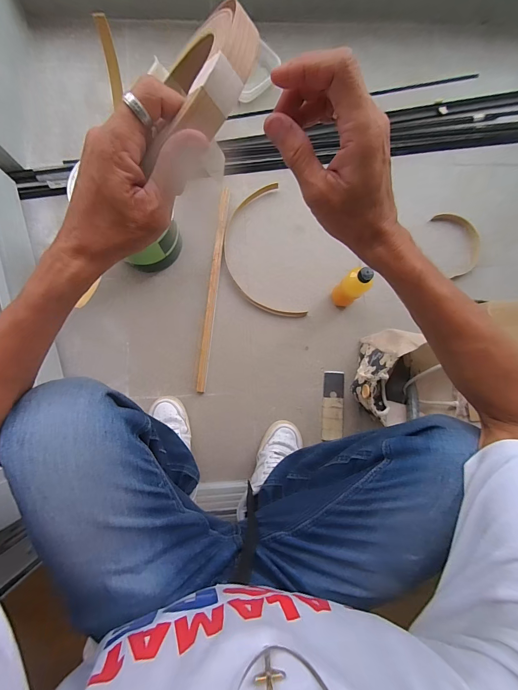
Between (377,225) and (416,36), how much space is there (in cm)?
117.2

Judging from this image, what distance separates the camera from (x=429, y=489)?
307 mm

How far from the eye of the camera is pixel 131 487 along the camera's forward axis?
0.288 m

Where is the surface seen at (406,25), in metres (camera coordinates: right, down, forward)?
(0.452, -0.980, 0.934)

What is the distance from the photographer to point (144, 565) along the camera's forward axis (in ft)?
1.067

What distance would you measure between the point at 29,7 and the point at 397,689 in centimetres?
151.8

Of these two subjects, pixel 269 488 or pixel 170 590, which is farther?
pixel 269 488

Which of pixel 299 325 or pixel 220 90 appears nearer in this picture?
pixel 220 90

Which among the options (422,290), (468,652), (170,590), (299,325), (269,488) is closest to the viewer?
(468,652)

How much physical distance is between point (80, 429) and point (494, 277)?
1094 millimetres

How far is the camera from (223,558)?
40.4cm

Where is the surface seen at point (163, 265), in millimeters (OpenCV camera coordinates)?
(-242, -202, 774)

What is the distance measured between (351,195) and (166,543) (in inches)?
15.83

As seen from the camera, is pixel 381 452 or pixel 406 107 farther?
pixel 406 107

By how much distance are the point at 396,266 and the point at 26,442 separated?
1.080 ft

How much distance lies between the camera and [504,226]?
2.684 feet

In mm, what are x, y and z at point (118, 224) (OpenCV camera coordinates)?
(-97, -83, 211)

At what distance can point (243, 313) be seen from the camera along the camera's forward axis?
0.760 metres

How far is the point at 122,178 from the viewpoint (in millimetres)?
199

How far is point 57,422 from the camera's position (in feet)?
0.806

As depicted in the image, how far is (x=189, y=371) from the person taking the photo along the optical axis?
739mm

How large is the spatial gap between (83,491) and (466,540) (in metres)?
0.322

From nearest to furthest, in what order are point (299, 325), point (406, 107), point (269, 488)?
point (269, 488) < point (299, 325) < point (406, 107)
